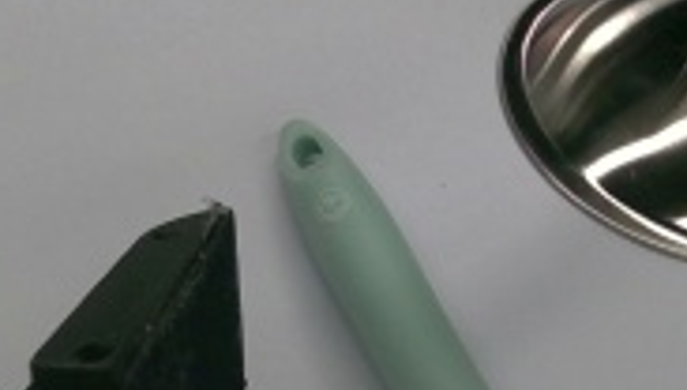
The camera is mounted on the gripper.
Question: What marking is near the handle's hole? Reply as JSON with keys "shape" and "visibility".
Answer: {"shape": "round", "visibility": "faint"}

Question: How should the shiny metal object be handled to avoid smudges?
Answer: Hold it by its rim and avoid touching the polished surface.

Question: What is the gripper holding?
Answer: Nothing visible

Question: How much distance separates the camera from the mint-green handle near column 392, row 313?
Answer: 0.209 m.

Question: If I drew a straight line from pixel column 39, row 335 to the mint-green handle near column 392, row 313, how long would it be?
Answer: 0.097 m.

